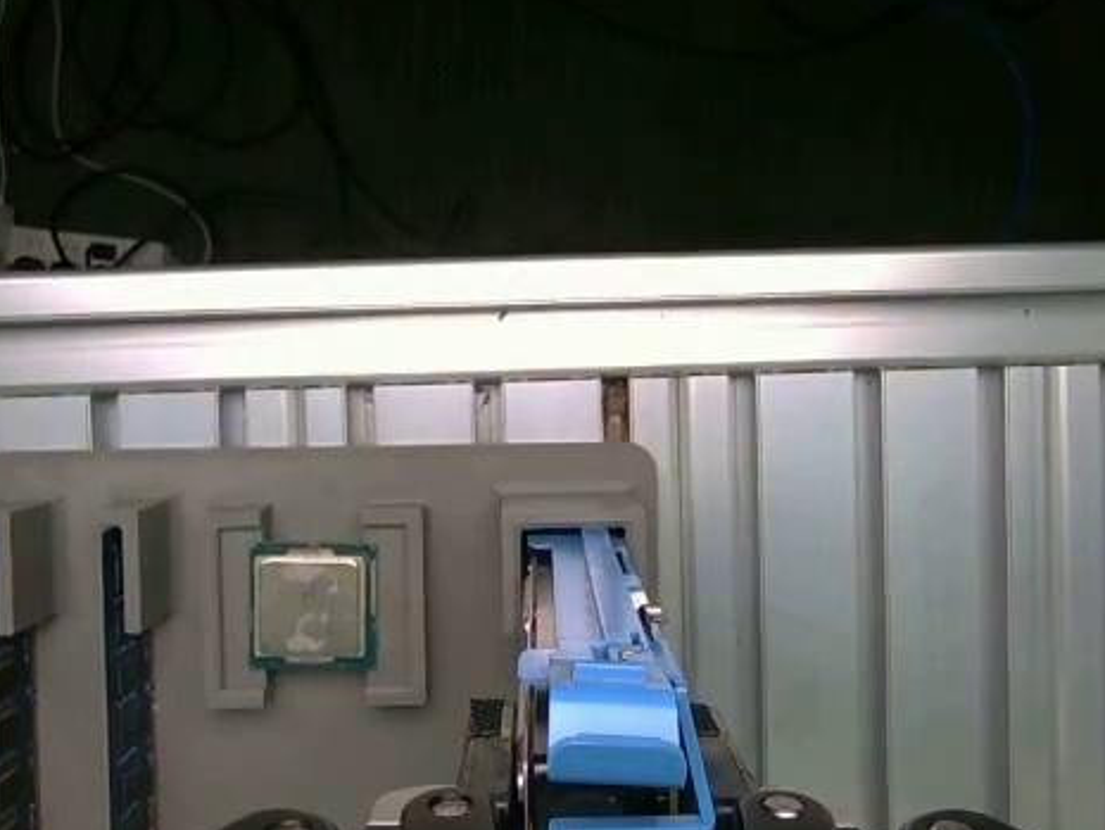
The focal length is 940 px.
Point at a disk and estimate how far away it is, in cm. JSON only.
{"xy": [581, 590], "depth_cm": 19.8}
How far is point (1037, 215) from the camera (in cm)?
115.8
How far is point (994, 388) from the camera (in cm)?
29.9
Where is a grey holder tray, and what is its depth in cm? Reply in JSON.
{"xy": [450, 483], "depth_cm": 28.6}
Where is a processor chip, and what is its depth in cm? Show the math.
Position in the image: (310, 605)
Opposite edges: (250, 606), (371, 606)
Size in the image = 371 - 250 = 121 px
Real size ≈ 3.6 cm
Depth = focal length · real size / size in the image = 940 · 3.6 / 121 = 28.0 cm
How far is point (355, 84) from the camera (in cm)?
112.8
